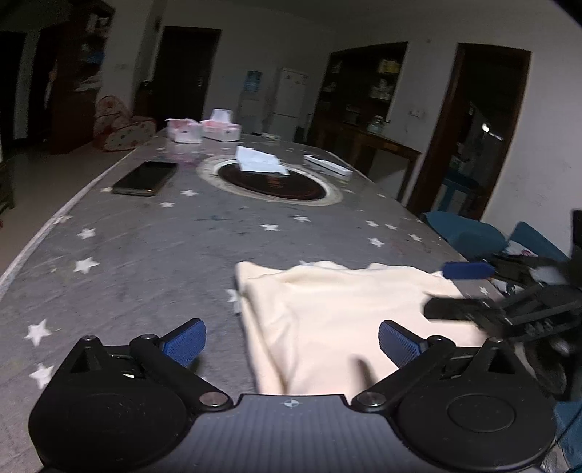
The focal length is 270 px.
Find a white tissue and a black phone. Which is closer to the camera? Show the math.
White tissue: at (251, 160), depth ~ 64.2 cm
Black phone: at (146, 179), depth ~ 38.7 cm
Depths: 38.7 < 64.2
Closer to the camera: black phone
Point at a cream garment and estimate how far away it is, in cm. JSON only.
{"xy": [312, 321], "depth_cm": 20.9}
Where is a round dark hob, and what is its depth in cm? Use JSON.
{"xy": [295, 186], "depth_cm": 57.0}
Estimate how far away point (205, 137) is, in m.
0.821
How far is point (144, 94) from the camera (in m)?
3.243
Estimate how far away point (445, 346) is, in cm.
8.1
